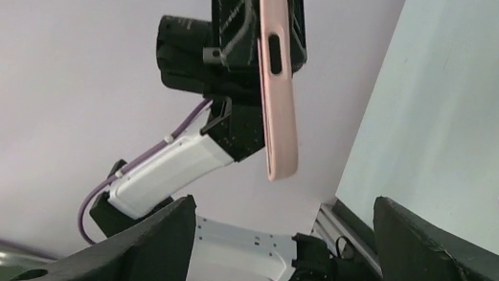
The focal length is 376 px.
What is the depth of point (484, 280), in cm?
6.4
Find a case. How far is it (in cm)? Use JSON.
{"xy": [275, 49], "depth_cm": 17.0}
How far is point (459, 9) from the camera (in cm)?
62.7
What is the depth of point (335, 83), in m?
0.891
